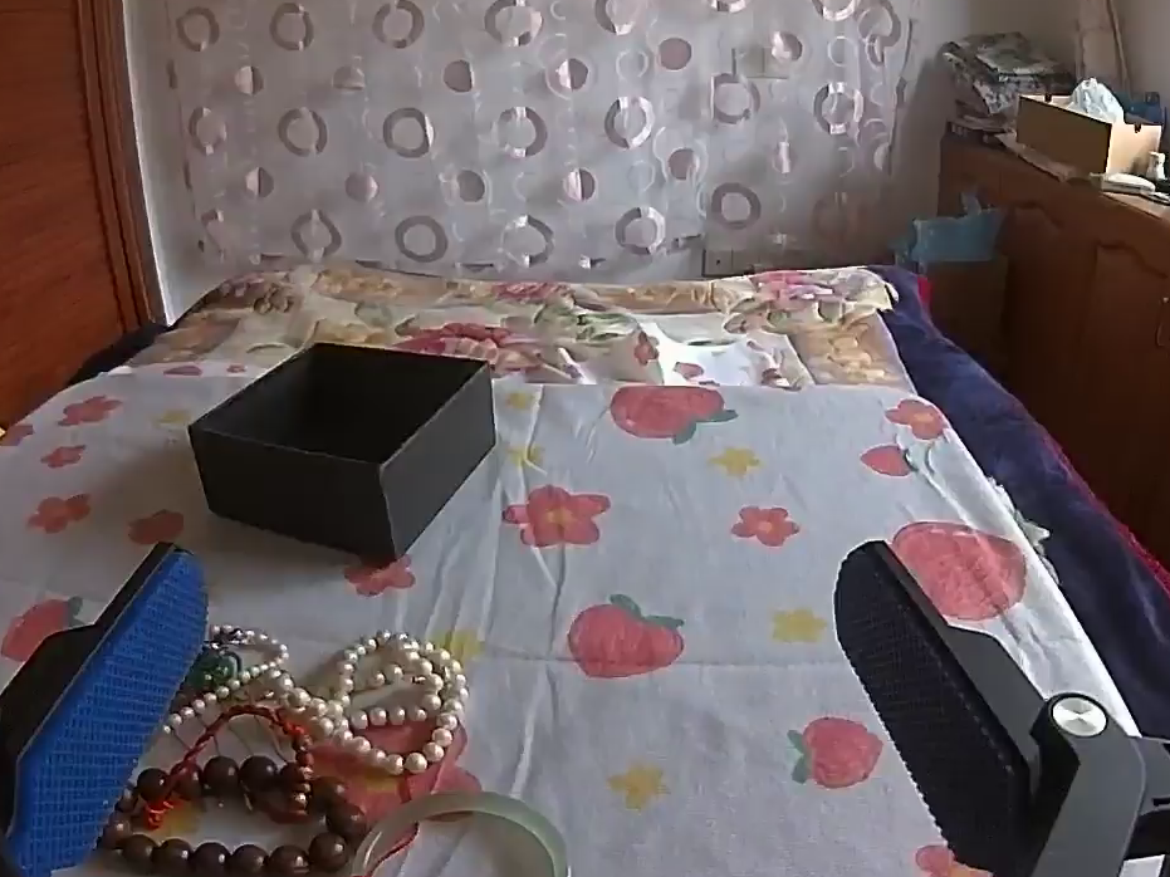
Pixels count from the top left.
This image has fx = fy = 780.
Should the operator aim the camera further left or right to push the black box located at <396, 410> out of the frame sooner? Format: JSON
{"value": "right"}
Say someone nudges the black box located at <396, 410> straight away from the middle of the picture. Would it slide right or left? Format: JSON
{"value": "left"}
